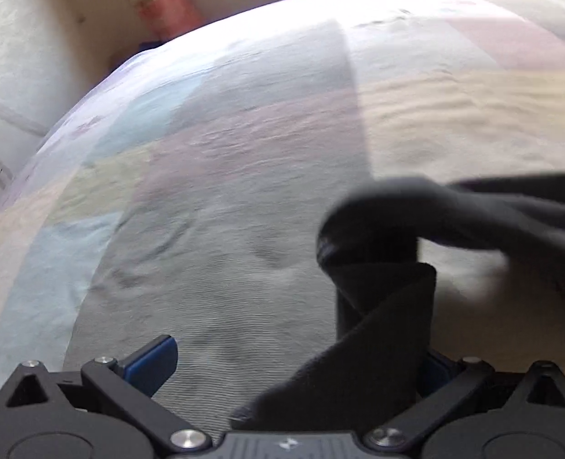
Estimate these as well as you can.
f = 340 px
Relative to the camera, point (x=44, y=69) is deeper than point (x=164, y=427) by 133.0 centimeters.
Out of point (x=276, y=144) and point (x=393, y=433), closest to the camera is point (x=393, y=433).
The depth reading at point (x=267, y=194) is 24.7 centimeters.
